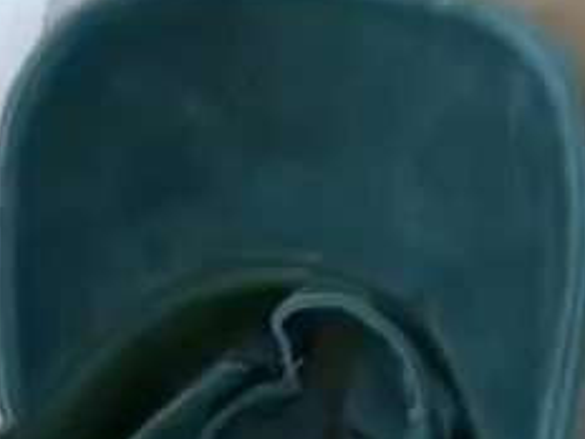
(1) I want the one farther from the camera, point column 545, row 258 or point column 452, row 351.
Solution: point column 452, row 351
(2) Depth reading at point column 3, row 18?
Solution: 27.1 cm
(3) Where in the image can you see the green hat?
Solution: column 291, row 177
